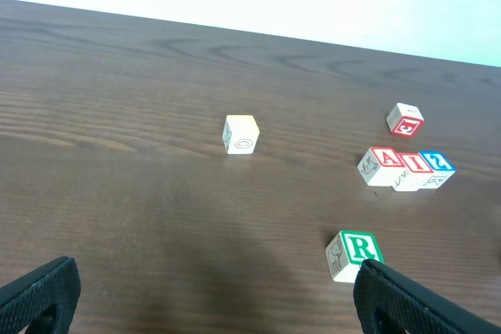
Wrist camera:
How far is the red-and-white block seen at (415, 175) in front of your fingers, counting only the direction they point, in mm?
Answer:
approximately 207 mm
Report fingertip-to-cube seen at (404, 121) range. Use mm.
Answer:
approximately 396 mm
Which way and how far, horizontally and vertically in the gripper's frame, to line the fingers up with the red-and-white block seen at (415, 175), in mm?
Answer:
right: 210 mm and down: 73 mm
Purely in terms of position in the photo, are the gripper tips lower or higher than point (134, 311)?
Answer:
higher
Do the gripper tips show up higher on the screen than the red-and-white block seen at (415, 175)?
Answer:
no
